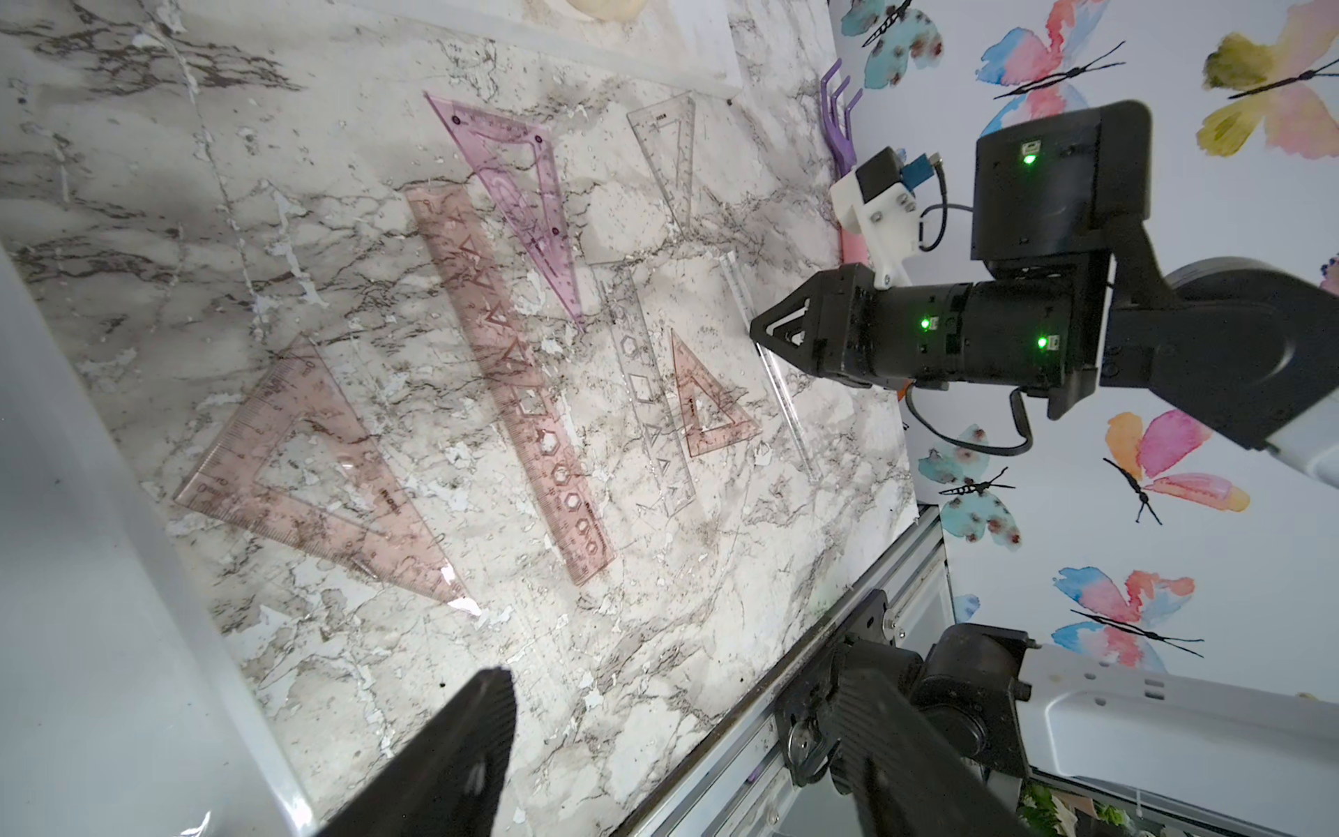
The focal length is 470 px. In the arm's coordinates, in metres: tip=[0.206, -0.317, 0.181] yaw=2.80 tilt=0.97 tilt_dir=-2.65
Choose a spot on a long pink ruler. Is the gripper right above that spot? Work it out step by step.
Long pink ruler: at (443, 210)
Going straight down, the gripper lands at: (417, 597)
Offset right in the image ≈ -0.006 m, after correcting for the viewing angle (in raw pixels, the point is right of the landing spot)
Offset up in the image ≈ 0.175 m
Image right, in the arm's axes = (cos(yaw), sin(yaw)) = (cos(2.80), sin(2.80)) = (-0.942, 0.335)
Image up, in the arm's axes = (-sin(yaw), cos(yaw)) = (-0.335, -0.942)
Move = offset right · image right + offset up · image up = -0.006 · (-0.942, 0.335) + 0.175 · (-0.335, -0.942) = (-0.053, -0.167) m
Goal = tip + move = (0.206, -0.317) + (-0.053, -0.167) = (0.153, -0.484) m
Distance to move = √((-0.053)² + (-0.167)²) = 0.175 m
Lined up (within 0.02 m)? 0.175 ≥ 0.02, so no
